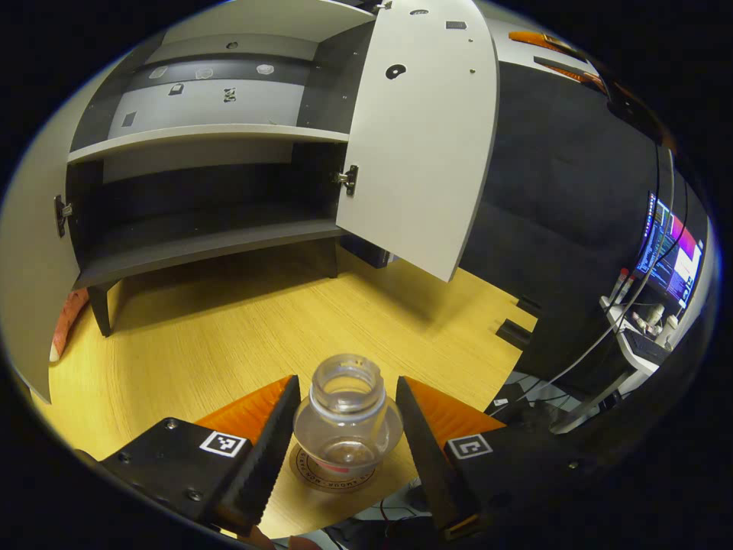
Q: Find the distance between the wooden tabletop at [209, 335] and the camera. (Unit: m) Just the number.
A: 0.274
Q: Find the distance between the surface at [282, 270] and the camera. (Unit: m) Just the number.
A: 0.462
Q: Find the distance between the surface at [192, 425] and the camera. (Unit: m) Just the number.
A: 0.058
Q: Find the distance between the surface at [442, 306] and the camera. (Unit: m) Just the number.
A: 0.448
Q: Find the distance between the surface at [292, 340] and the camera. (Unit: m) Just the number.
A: 0.305
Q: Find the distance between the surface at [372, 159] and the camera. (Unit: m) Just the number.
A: 0.329
